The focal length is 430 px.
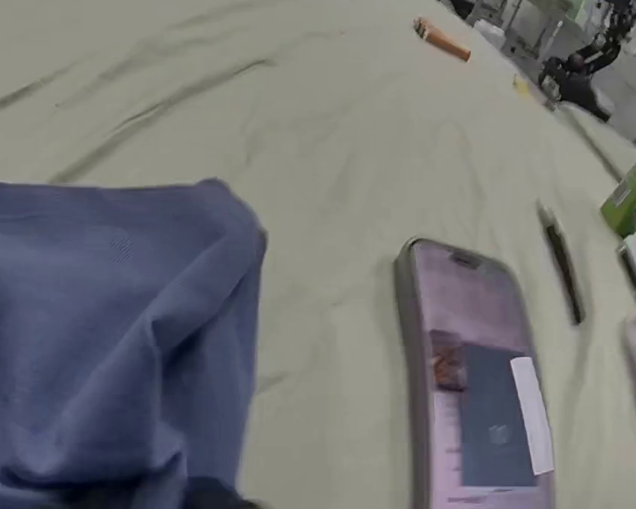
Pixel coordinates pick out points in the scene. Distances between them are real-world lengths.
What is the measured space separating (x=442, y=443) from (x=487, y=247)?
5.97 inches

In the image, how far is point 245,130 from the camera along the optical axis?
0.27 metres

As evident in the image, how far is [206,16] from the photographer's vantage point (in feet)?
1.24

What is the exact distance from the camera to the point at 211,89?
0.940ft

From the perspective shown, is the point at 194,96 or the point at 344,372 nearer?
the point at 344,372

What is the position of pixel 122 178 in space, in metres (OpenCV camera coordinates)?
(-0.099, -0.042, 0.203)

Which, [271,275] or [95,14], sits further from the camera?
[95,14]

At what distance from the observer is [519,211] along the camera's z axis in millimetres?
340

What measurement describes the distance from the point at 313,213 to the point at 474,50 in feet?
2.11

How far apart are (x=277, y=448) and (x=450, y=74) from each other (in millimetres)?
506

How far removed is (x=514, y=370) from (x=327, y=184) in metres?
0.15

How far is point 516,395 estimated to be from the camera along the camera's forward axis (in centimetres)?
20.2

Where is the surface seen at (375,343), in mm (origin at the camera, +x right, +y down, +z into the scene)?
(28, 40, 197)

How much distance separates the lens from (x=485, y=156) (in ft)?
1.25

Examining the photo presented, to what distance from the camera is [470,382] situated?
0.19 metres

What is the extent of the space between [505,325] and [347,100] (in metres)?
0.21

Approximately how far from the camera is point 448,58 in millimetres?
575

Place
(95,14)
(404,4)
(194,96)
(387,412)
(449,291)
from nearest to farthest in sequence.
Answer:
(387,412), (449,291), (194,96), (95,14), (404,4)

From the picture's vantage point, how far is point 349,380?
18.0 centimetres

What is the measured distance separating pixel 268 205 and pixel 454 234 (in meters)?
0.13

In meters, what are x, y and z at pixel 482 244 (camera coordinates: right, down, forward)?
(0.112, -0.008, 0.283)

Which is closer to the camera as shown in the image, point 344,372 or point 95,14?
point 344,372

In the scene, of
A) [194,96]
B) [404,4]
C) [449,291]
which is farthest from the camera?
[404,4]
